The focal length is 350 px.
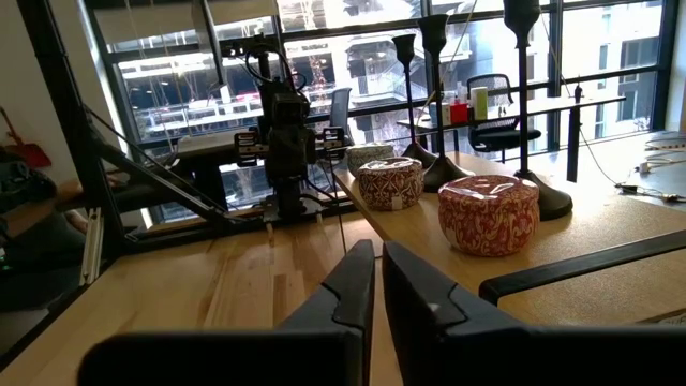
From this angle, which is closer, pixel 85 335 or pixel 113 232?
pixel 85 335

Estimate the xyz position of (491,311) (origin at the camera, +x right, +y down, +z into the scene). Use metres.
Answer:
(0.026, 0.022, 0.063)

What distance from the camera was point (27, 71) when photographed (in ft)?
9.035

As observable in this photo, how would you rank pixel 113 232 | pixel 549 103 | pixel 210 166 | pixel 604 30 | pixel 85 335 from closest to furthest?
1. pixel 85 335
2. pixel 113 232
3. pixel 210 166
4. pixel 549 103
5. pixel 604 30

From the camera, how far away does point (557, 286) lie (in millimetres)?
184

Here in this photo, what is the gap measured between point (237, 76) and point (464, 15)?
87.98 inches

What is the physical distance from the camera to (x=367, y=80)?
342.5cm

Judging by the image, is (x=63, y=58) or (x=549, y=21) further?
(x=549, y=21)

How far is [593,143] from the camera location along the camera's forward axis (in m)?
4.036

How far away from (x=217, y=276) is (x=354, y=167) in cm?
31.4

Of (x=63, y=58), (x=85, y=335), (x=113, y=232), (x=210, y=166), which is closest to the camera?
(x=85, y=335)

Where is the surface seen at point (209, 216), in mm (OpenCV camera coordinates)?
(-300, 47, 738)

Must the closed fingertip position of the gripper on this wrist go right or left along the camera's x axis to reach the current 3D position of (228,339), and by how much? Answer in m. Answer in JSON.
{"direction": "left", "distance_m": 0.023}

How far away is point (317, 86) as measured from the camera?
132.92 inches

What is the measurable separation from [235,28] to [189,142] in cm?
235.3

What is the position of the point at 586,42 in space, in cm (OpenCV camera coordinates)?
(251.6, -161.5, 367.0)

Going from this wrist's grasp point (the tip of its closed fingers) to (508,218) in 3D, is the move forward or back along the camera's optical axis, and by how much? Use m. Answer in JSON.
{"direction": "forward", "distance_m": 0.101}

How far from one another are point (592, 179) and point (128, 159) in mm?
3726

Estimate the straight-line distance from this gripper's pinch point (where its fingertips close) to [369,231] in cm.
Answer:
57.0

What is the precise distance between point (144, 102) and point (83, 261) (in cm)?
287.3

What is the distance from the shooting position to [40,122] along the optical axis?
2.872m

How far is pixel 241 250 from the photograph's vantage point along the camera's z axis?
668mm

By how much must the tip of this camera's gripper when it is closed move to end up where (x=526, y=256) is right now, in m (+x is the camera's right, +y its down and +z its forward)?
(0.100, 0.021, 0.109)

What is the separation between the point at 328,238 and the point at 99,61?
3.082 m

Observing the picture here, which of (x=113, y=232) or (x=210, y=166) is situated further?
(x=210, y=166)

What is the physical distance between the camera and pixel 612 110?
3.939 metres

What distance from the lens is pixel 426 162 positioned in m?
0.468
